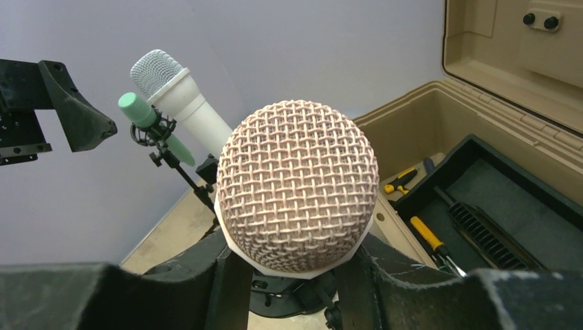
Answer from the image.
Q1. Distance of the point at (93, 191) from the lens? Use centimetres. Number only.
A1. 76.2

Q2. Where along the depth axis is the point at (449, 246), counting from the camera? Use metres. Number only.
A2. 0.470

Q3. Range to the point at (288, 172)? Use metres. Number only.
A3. 0.081

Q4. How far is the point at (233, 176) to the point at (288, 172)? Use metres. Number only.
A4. 0.015

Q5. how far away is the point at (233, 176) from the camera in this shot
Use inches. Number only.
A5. 3.3

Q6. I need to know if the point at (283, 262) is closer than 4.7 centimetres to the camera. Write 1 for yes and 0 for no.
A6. 0

